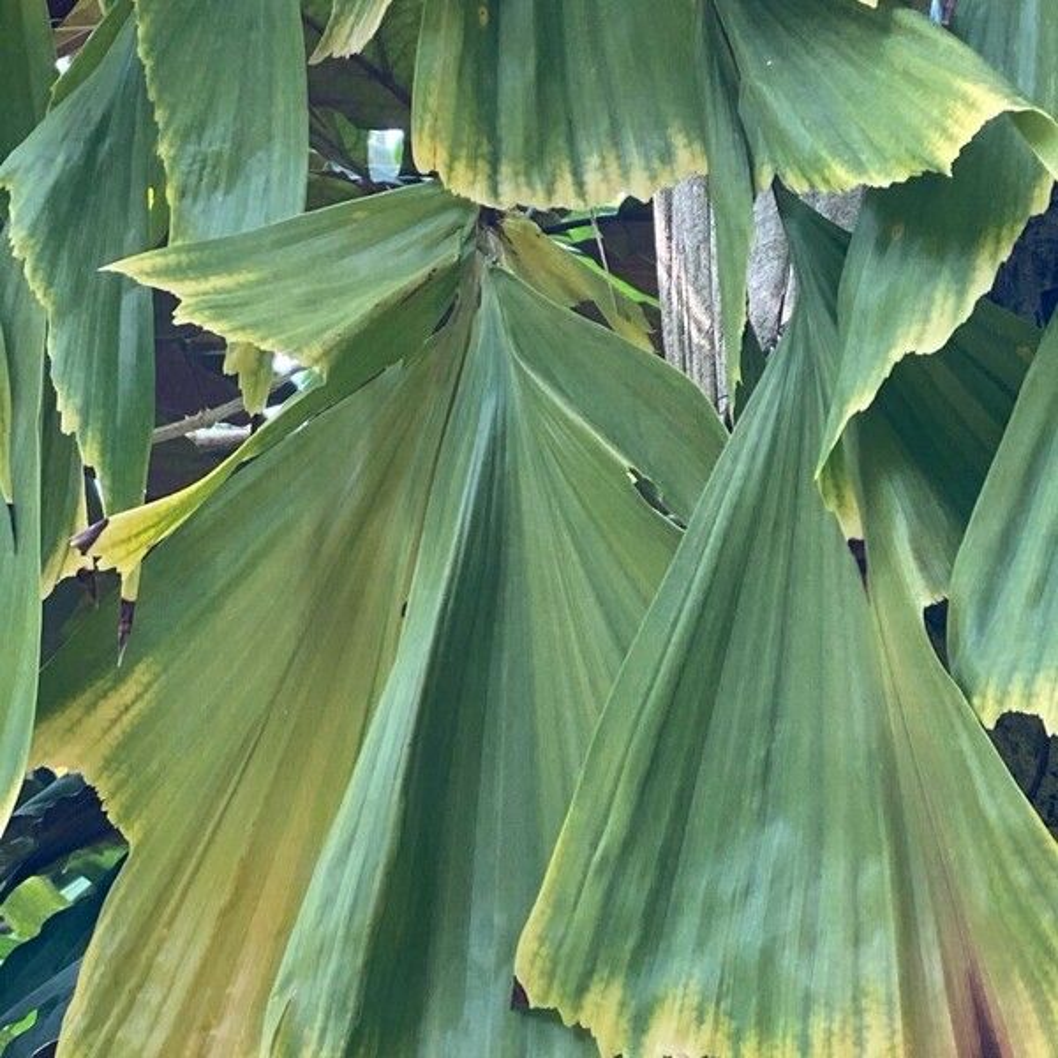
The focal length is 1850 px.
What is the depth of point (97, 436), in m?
1.197
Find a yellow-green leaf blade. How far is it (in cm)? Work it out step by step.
Pixel: (321, 254)
Edge pixels: (117, 268), (466, 233)
Size in pixels = √((466 - 117)² + (268 - 233)²) = 351 px
True size ≈ 22.0 cm
Distance from the camera = focal length · true size / size in pixels = 1850 · 22.0 / 351 = 116.0 cm
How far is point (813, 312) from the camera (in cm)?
117.1
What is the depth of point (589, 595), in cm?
113.5
